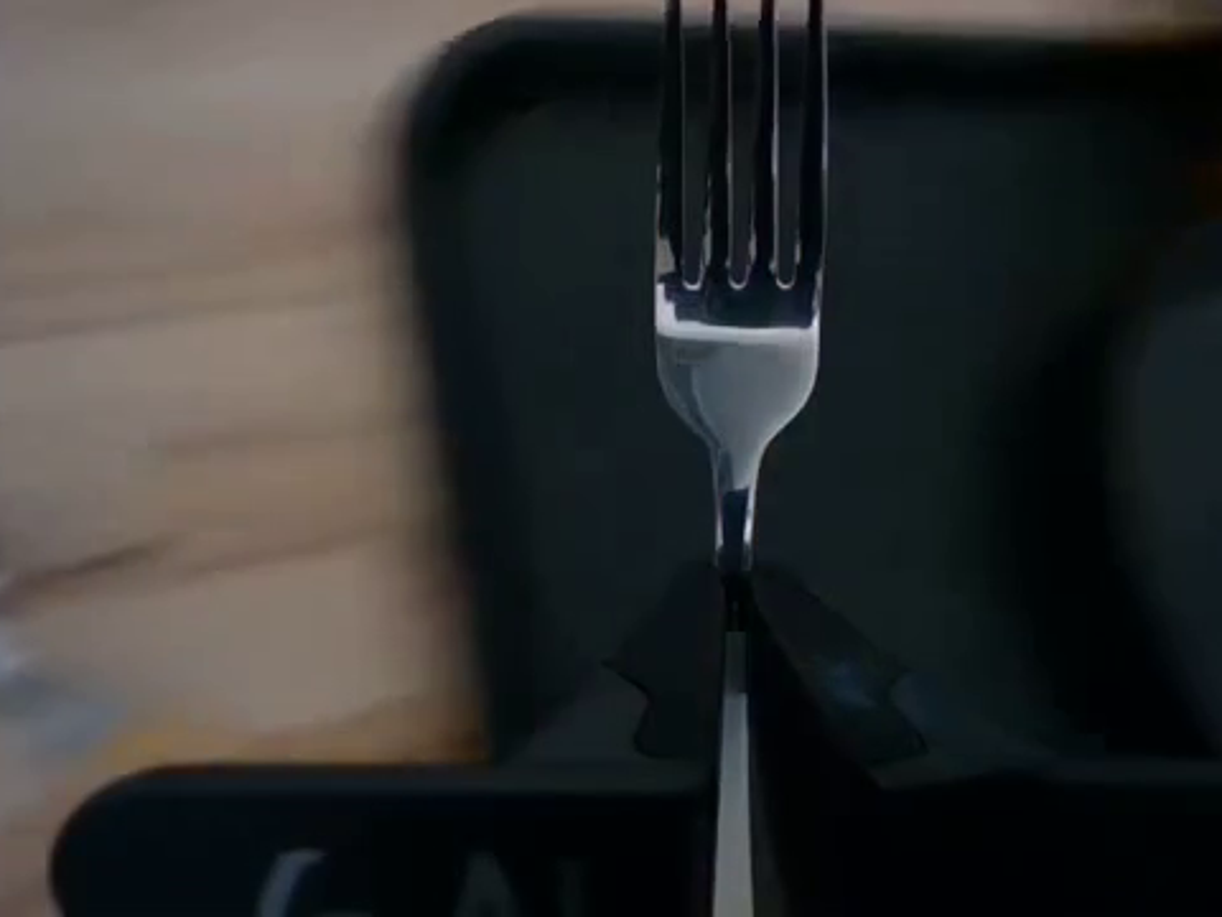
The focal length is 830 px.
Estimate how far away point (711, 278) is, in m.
0.12
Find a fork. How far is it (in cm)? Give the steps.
Pixel: (739, 317)
Endpoints: (655, 286), (820, 290)
Span in the image = sqrt((820 - 655)**2 + (290 - 286)**2) = 165 px
Actual span ~ 2.3 cm
Distance from the camera = focal length * actual span / span in the image = 830 * 2.3 / 165 = 11.6 cm
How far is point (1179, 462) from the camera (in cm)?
29.1
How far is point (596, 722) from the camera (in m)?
0.06
